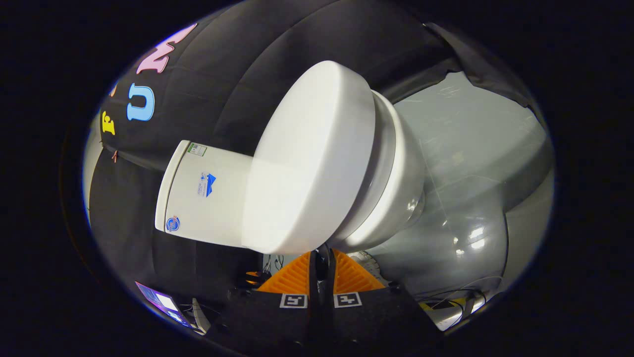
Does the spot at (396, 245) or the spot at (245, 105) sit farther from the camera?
The spot at (245, 105)
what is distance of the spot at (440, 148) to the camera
28.8 cm
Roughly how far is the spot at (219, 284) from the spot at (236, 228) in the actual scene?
101.7 cm
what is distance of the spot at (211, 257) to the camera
90.1 cm
